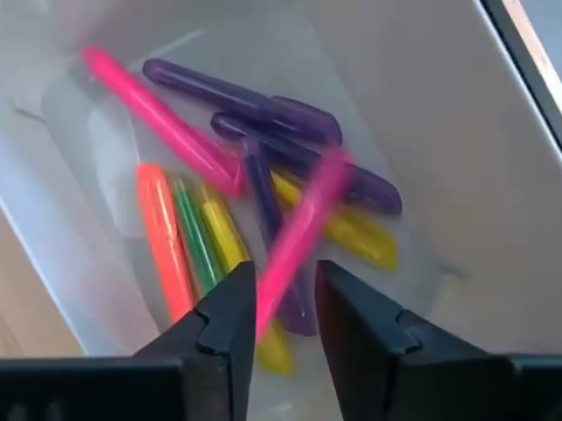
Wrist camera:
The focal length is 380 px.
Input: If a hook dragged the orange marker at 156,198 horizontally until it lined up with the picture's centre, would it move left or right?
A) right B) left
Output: A) right
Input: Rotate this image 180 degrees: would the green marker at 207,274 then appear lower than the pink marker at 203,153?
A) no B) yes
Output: A) no
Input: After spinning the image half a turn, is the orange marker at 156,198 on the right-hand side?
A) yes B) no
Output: A) yes
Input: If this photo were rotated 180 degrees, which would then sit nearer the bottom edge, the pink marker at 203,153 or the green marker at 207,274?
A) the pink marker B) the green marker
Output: A) the pink marker
